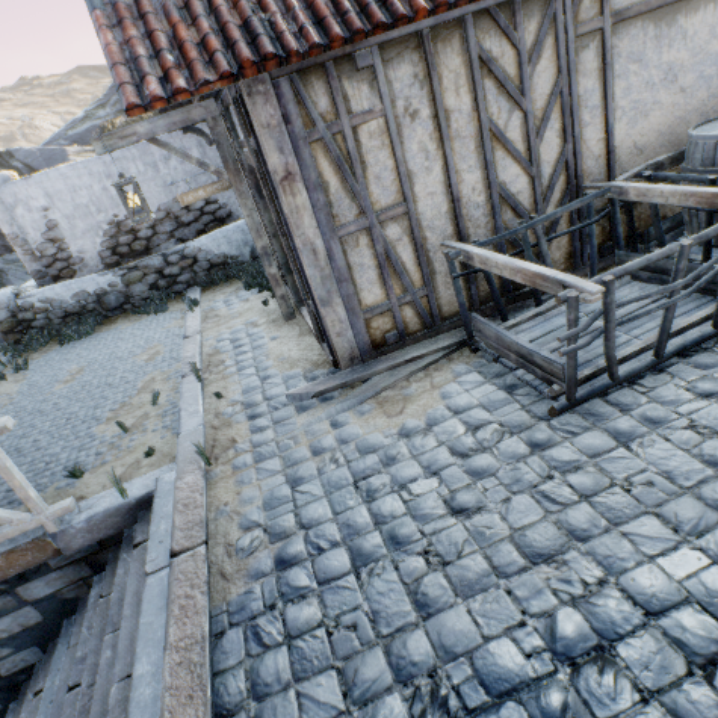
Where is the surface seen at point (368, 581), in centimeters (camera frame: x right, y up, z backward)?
(5, -137, -301)

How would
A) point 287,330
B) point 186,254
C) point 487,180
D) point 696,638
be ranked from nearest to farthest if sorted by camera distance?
1. point 696,638
2. point 487,180
3. point 287,330
4. point 186,254

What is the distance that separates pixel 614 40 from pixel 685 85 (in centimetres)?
104

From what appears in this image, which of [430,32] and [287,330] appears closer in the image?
[430,32]

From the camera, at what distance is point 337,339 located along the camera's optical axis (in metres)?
5.02

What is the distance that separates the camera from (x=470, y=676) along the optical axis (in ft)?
7.90

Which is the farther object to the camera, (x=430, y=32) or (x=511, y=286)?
(x=511, y=286)

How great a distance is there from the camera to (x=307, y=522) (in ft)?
11.7

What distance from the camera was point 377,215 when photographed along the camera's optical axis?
4624 millimetres

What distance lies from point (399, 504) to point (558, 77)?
4.19 m

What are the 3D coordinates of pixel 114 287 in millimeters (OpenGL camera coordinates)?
(-5109, 1478, -9870)

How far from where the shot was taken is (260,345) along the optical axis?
6604 millimetres

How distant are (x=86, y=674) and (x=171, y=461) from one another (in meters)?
1.79

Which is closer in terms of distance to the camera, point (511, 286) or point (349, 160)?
point (349, 160)

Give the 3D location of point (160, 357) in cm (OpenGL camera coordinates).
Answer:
(-303, 2, -728)

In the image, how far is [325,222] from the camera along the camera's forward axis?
4489mm

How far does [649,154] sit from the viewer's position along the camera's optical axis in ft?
17.4

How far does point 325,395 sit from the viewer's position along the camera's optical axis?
5018 millimetres

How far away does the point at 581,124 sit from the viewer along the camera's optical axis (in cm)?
492

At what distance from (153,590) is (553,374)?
11.0ft

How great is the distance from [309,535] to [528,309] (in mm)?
3284

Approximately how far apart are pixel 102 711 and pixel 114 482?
1800 mm

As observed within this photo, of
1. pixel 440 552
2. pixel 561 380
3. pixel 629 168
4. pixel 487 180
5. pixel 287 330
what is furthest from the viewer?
pixel 287 330
